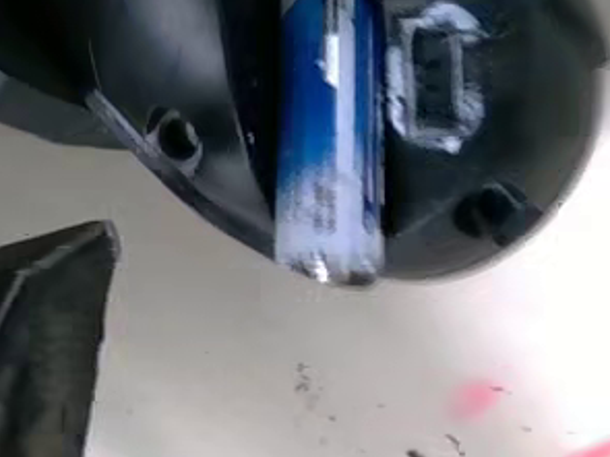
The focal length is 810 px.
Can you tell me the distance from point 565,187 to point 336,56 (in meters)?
0.036

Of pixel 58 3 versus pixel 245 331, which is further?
pixel 245 331

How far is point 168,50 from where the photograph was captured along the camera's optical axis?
10.0 centimetres

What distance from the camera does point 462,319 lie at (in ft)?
0.434

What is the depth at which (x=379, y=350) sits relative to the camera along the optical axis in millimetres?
137

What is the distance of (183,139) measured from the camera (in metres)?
0.107

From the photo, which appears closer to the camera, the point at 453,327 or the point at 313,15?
the point at 313,15

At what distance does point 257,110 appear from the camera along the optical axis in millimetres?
100

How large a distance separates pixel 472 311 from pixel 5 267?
77 millimetres

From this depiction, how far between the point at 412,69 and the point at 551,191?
0.025 m

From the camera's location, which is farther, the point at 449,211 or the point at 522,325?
the point at 522,325

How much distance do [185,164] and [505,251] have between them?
4.5 centimetres

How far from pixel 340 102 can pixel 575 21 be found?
0.099 ft

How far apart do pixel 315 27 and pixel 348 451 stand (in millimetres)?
79

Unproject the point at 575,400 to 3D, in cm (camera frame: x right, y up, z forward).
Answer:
(4.3, -2.7, 13.0)

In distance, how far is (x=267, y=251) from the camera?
0.110 metres

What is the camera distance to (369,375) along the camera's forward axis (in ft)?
0.456

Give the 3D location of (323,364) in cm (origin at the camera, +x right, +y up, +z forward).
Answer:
(0.3, -2.3, 14.0)

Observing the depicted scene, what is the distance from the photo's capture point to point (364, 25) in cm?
9.4

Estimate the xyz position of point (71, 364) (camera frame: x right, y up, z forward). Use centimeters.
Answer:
(-2.5, -1.4, 8.7)

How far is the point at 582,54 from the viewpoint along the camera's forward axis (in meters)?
0.099
